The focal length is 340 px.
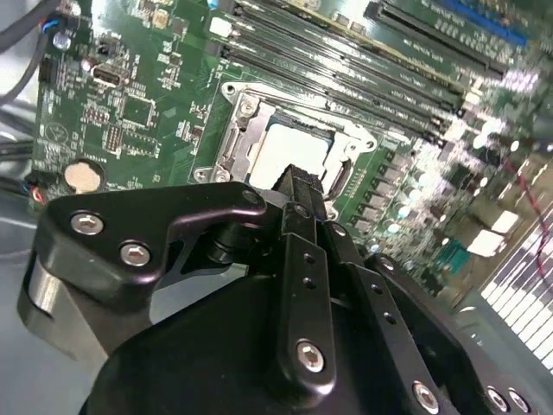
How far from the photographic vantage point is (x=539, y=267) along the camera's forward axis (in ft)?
0.70

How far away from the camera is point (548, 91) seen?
0.720 feet

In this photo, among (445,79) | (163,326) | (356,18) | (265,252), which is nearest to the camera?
(163,326)

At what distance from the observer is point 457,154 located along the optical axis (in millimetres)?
234

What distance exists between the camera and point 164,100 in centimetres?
19.6

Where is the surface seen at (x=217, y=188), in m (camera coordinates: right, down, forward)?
(-0.018, -0.005, 0.110)

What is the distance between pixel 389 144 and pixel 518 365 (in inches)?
6.19

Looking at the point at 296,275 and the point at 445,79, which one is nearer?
the point at 296,275

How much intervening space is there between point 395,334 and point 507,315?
198 mm

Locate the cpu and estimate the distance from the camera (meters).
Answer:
(289, 150), 0.210 meters

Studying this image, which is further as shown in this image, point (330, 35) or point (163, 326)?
point (330, 35)

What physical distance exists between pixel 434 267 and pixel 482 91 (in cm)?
14.1

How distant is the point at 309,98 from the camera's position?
203mm

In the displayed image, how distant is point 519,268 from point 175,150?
0.781 feet

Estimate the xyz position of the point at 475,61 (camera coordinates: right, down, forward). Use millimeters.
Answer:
(117, -84, 198)

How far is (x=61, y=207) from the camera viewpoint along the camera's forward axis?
0.07 meters

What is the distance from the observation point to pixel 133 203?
0.279ft

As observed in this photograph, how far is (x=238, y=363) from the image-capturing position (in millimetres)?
65
